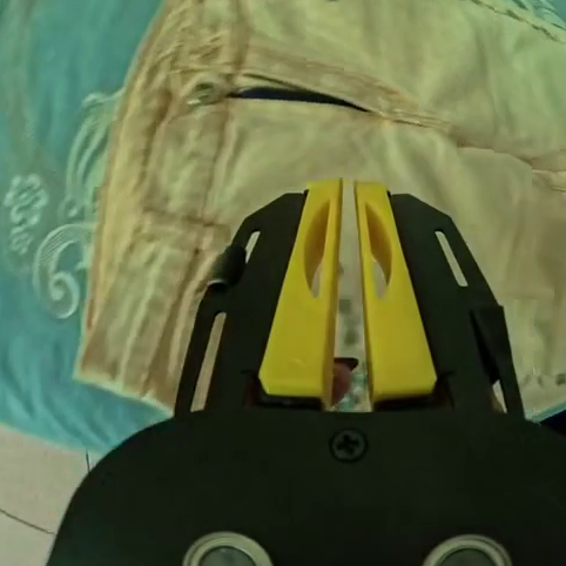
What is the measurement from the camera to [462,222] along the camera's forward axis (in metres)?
0.28

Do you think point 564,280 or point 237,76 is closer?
point 237,76

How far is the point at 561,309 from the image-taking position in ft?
1.01

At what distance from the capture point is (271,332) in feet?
0.26

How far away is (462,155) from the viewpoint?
0.901 feet

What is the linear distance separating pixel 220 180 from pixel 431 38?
28.4cm

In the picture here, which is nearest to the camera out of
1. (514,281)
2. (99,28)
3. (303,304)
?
(303,304)

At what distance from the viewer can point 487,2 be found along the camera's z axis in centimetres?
28.9

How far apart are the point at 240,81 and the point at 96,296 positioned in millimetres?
209

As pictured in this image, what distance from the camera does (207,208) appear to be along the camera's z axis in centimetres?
24.6

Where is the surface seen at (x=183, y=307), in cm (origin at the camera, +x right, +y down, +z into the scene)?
(-7.4, 2.0, 24.7)

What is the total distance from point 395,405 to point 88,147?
284 millimetres

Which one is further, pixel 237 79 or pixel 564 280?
pixel 564 280

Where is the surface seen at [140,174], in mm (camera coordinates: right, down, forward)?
(-114, -78, 239)

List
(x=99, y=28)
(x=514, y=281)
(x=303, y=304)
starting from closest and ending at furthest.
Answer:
(x=303, y=304), (x=99, y=28), (x=514, y=281)

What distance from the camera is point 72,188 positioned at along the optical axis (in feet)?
0.78

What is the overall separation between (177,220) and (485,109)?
335mm

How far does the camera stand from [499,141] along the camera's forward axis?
0.28 m

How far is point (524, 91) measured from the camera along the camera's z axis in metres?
0.29

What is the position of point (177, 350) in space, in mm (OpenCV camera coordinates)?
(-79, 52, 247)

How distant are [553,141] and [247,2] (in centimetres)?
41.3

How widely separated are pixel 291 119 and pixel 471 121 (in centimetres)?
19.7
